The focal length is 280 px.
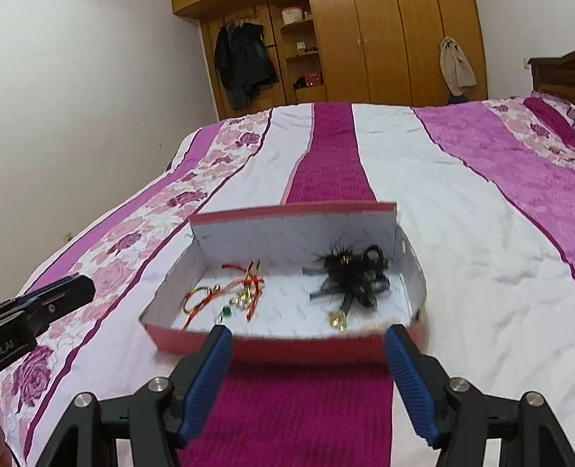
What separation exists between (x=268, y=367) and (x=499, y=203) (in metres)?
0.467

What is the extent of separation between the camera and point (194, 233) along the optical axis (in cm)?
37.5

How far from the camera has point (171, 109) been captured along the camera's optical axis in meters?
2.365

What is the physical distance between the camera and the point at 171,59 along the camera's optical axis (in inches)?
89.58

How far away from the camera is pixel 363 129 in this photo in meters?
1.054

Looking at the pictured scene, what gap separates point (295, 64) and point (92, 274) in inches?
117.13

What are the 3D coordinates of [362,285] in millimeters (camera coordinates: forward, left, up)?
(272, -75, -51)

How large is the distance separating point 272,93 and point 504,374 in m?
3.260

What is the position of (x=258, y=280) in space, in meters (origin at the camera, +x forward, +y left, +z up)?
(0.338, 0.036, -0.057)

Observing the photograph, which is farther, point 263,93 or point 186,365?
point 263,93

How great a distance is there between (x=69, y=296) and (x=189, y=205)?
0.525 metres

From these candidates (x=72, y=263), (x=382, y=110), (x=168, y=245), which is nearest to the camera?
(x=168, y=245)

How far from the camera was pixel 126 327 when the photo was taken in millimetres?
310

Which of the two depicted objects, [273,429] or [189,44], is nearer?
[273,429]

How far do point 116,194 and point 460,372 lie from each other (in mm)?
2168

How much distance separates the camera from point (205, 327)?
0.292m

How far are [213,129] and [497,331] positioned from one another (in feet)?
4.549

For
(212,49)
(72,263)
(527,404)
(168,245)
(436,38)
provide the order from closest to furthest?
(527,404)
(168,245)
(72,263)
(436,38)
(212,49)

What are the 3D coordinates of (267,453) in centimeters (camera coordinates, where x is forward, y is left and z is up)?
(15.9, 1.7, -15.9)

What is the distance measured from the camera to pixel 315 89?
251.2cm

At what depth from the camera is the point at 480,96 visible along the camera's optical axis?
1973mm

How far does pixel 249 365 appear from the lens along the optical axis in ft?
0.781

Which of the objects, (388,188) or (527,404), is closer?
(527,404)
